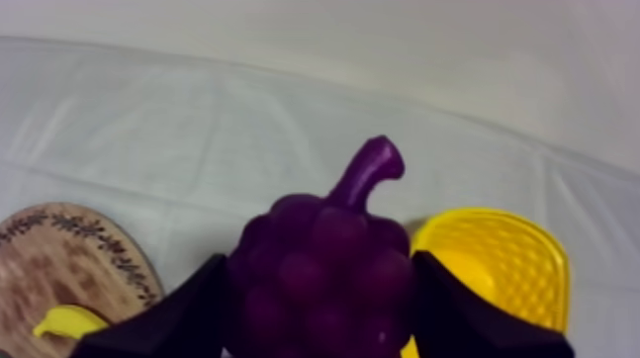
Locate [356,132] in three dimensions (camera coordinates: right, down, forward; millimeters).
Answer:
(44, -57, 464)

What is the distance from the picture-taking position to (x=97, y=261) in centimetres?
35.7

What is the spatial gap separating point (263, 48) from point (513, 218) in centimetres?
35.3

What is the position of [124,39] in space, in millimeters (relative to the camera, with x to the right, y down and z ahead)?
(-281, -199, 472)

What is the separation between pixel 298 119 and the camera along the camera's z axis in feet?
1.514

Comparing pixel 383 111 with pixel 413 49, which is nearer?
pixel 413 49

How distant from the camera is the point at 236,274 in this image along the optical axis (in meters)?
0.112

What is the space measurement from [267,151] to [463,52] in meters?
0.259

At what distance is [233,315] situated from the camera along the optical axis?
4.28 inches

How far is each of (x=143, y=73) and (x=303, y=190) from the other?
26.9cm

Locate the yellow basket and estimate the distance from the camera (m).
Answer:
[516,259], 0.366 m

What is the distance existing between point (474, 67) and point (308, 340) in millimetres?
424

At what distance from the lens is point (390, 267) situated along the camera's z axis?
0.102m

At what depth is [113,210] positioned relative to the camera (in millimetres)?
387

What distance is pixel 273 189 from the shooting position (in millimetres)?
422

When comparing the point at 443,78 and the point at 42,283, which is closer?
the point at 42,283

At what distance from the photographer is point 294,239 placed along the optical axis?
4.19 inches

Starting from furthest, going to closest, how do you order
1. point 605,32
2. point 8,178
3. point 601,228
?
1. point 601,228
2. point 8,178
3. point 605,32
